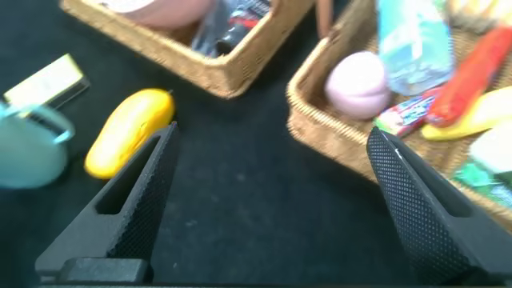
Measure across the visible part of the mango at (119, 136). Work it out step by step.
Actual size ~ 12.7 cm
Edges: (85, 170), (168, 91)
Size in pixels = sqrt((168 - 85)**2 + (170 - 91)**2) = 115 px
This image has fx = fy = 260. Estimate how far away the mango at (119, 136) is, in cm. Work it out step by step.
Depth = focal length * actual size / size in pixels = 260 * 12.7 / 115 = 28.7 cm
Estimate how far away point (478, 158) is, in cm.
23.5
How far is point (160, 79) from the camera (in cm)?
36.0
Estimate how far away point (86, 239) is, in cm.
7.1
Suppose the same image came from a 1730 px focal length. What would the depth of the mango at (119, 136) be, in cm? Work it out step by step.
Depth = focal length * actual size / size in pixels = 1730 * 12.7 / 115 = 191.1 cm
